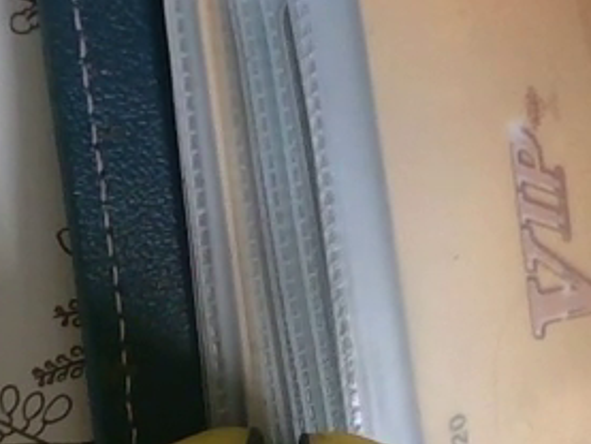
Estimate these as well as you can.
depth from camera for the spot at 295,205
9.2 cm

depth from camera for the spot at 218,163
8.9 cm

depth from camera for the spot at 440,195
10.2 cm

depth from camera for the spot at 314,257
9.4 cm

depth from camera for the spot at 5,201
8.6 cm

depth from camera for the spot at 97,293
8.5 cm

